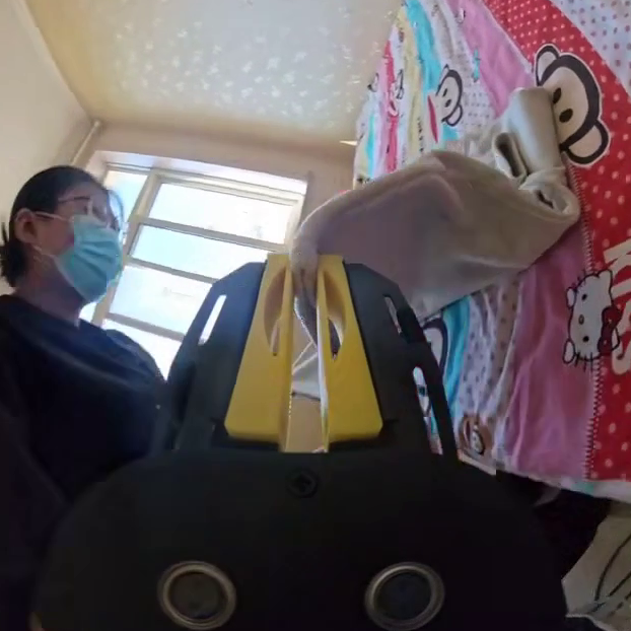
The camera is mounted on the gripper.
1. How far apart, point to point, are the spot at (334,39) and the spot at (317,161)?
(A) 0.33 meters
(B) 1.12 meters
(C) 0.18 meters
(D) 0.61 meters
(B) 1.12 meters
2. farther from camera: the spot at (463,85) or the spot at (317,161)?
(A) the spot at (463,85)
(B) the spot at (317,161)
(B) the spot at (317,161)
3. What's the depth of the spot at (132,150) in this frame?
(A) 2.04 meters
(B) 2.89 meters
(A) 2.04 meters
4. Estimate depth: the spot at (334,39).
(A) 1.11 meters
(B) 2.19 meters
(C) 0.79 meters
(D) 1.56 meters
(A) 1.11 meters
